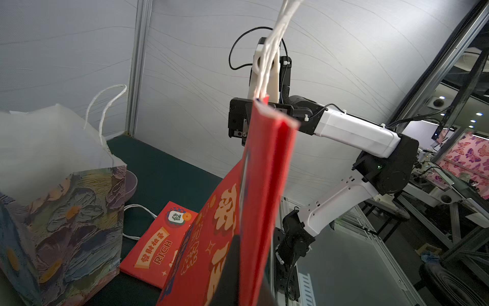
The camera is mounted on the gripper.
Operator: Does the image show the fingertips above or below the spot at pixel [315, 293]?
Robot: Above
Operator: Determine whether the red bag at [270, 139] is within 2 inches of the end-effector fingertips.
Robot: No
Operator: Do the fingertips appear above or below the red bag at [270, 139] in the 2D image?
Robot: Below
